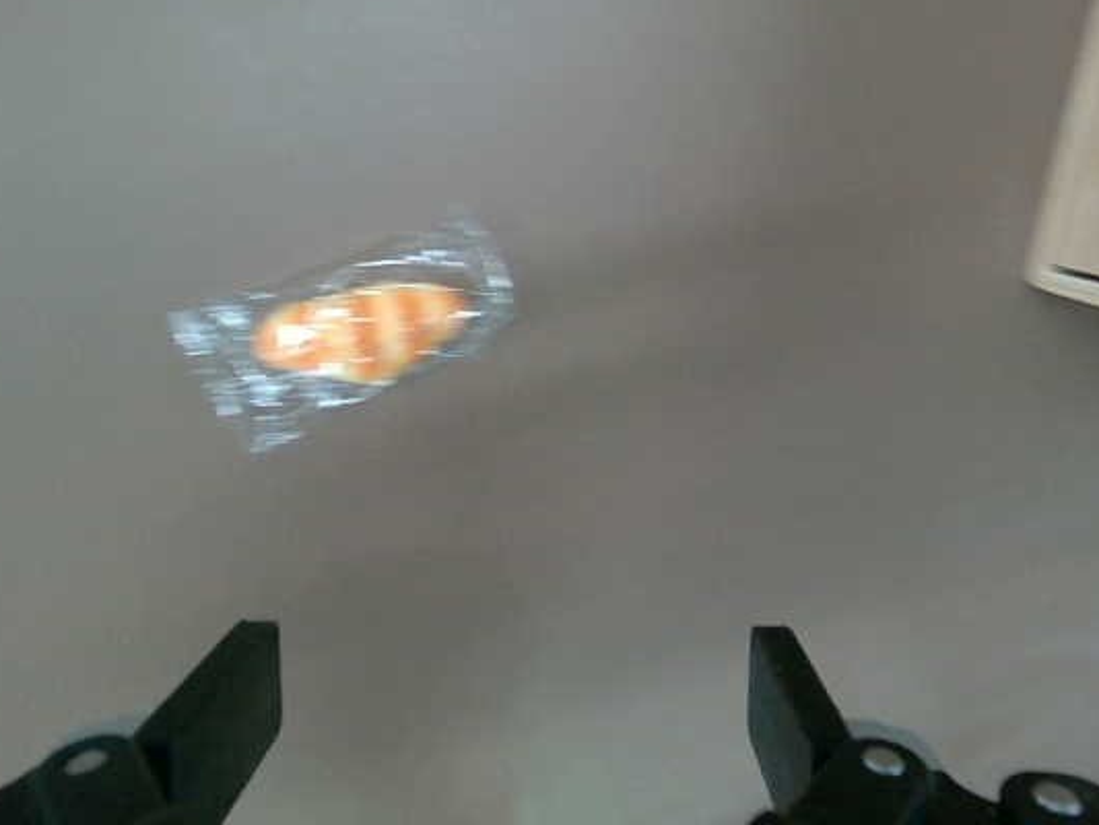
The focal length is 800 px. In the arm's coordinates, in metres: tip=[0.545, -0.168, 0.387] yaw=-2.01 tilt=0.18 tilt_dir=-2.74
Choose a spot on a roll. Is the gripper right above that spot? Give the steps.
Roll: at (355, 331)
Where the gripper would land: (470, 262)
Offset right in the image ≈ -0.072 m
Offset up in the image ≈ -0.037 m
Image right, in the arm's axes = (cos(yaw), sin(yaw)) = (cos(-2.01), sin(-2.01)) = (-0.425, -0.905)
Image up, in the arm's axes = (-sin(yaw), cos(yaw)) = (0.905, -0.425)
Move = offset right × image right + offset up × image up = -0.072 × (-0.425, -0.905) + (-0.037) × (0.905, -0.425) = (-0.003, 0.081) m
Target = tip + move = (0.545, -0.168) + (-0.003, 0.081) = (0.542, -0.087) m
Distance to move = √((-0.003)² + 0.081²) = 0.081 m
Lined up (within 0.02 m)? 0.081 ≥ 0.02, so no
